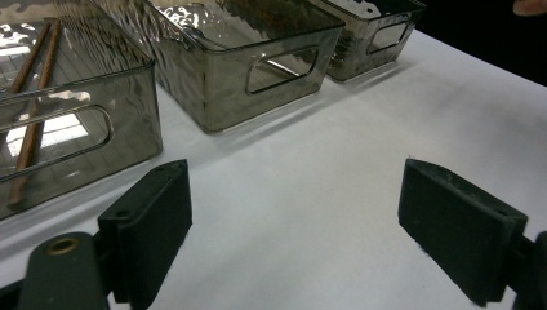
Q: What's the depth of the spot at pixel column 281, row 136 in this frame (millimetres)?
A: 256 mm from the camera.
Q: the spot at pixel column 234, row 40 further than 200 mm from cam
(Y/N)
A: Y
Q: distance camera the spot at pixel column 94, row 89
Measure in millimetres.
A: 147 mm from the camera.
